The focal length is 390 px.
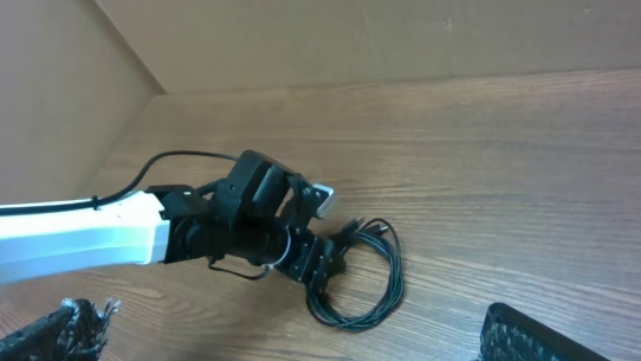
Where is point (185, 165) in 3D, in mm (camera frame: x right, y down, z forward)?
(-321, -37, 890)

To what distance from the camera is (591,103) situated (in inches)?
24.35

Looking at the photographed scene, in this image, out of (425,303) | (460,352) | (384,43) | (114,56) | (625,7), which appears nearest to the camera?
(460,352)

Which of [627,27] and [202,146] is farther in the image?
[202,146]

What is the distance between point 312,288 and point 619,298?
372 mm

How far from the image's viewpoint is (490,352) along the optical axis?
0.09 metres

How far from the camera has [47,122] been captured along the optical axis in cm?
89.9

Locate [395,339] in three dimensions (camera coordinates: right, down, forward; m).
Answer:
(0.097, 0.207, 0.507)

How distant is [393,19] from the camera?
70.0 cm

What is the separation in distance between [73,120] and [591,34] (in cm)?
111.8

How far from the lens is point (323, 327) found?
548 millimetres

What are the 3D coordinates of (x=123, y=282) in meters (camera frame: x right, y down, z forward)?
(-0.391, 0.202, 0.734)

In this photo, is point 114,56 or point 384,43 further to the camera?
point 114,56

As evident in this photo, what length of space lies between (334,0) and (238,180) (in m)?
0.45

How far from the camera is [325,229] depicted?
648mm

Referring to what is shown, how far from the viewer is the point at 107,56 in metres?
1.01

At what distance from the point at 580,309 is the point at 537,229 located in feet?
0.36

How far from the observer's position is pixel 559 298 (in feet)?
1.55

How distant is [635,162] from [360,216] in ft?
1.26

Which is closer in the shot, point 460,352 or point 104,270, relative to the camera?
point 460,352

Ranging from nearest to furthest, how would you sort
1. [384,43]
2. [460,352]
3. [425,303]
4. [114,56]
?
[460,352], [425,303], [384,43], [114,56]

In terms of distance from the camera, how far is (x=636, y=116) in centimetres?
58.0

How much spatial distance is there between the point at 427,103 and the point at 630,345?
1.530 feet
